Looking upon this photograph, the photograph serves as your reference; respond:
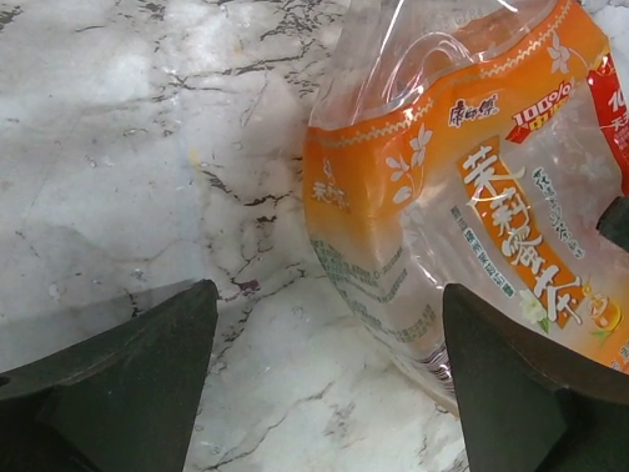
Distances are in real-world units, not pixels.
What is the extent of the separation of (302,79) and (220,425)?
0.118 metres

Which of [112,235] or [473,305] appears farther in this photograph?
[112,235]

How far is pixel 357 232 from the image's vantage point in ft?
0.433

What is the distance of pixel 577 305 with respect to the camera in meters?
0.167

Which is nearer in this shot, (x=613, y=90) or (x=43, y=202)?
(x=43, y=202)

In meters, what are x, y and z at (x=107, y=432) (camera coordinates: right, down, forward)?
(-0.036, 0.034, 0.088)

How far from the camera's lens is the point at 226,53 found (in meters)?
0.146

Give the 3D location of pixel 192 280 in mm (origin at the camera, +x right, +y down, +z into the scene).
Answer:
(-37, 14, 152)

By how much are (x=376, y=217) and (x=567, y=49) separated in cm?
8.0

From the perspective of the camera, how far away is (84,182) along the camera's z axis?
0.434 feet

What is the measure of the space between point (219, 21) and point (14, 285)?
0.296 feet

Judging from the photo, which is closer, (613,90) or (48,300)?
(48,300)

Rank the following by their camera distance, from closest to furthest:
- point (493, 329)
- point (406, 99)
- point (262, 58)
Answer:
point (493, 329), point (406, 99), point (262, 58)

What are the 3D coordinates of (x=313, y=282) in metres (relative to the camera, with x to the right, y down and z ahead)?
(0.000, 0.017, 0.177)

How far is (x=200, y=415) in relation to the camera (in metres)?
0.161

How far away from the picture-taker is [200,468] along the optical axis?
165 mm

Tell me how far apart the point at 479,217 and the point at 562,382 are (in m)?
0.092

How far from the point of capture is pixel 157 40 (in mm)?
136

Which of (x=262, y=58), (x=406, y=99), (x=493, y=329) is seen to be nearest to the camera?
(x=493, y=329)

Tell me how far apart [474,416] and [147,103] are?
11.6 cm

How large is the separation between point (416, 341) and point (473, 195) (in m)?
0.051

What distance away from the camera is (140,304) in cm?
14.5

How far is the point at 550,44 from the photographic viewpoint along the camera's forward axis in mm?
137
